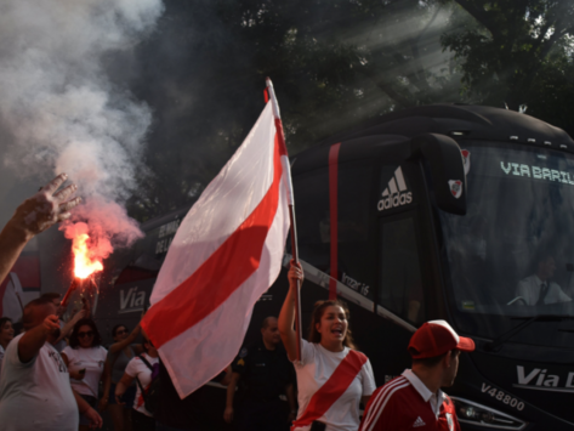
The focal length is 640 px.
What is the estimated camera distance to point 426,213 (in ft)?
16.5

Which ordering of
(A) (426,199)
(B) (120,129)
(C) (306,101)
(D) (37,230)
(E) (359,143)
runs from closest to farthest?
(D) (37,230)
(A) (426,199)
(E) (359,143)
(B) (120,129)
(C) (306,101)

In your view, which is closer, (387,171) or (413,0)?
(387,171)

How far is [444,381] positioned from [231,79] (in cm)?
1233

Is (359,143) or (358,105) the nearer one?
(359,143)

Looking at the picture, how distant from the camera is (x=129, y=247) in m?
11.6

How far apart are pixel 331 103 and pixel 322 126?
0.60m

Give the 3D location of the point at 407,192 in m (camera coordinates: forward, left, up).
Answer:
(5.27, -0.99, 0.19)

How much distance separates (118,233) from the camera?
11940 mm

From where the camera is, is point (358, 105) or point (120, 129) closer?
point (120, 129)

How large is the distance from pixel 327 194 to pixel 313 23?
8923 millimetres

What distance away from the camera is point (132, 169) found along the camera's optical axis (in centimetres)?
1399

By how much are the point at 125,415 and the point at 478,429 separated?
16.2ft

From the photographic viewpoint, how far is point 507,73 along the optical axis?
36.8ft

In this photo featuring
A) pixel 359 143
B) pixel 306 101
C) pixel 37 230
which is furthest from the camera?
pixel 306 101

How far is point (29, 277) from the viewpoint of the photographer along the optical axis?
69.2 feet

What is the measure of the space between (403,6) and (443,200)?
11087 mm

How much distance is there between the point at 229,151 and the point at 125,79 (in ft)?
10.2

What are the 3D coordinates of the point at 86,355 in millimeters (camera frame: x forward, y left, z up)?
(6969, 2180, -1519)

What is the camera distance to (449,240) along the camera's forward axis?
4.92 m

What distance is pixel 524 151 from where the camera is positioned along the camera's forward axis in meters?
5.41

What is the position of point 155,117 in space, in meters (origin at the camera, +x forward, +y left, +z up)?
(14.04, 2.88, 2.16)

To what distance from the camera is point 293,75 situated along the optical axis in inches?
573
